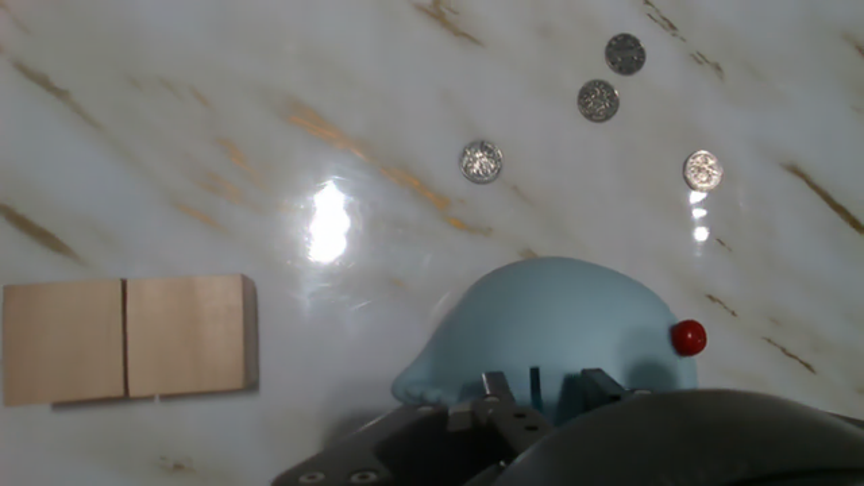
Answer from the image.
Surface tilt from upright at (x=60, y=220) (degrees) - 90 degrees
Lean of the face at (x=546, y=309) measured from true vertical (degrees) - 44 degrees
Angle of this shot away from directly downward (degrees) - 11 degrees
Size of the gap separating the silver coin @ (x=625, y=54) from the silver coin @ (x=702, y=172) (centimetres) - 6.0cm
